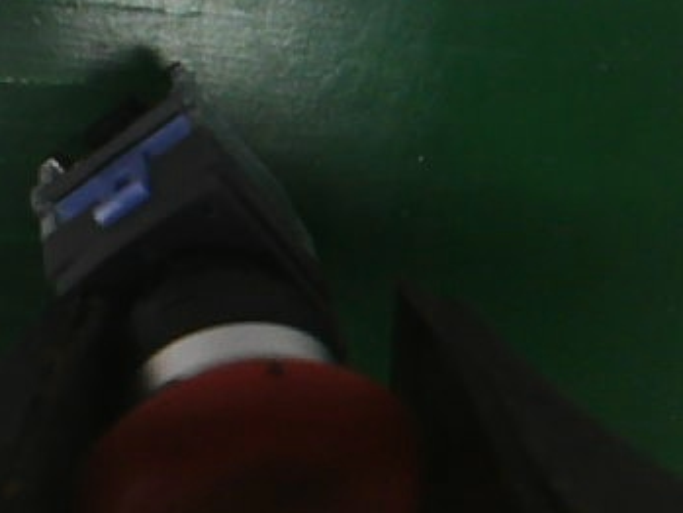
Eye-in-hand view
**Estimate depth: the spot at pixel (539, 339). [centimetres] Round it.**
21 centimetres.

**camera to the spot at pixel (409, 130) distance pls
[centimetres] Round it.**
19 centimetres.

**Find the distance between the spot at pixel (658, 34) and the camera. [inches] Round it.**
8 inches.

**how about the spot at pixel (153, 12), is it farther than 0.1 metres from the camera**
Yes.

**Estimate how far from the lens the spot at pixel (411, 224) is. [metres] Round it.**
0.20 metres.

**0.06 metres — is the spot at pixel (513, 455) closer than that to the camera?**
No.

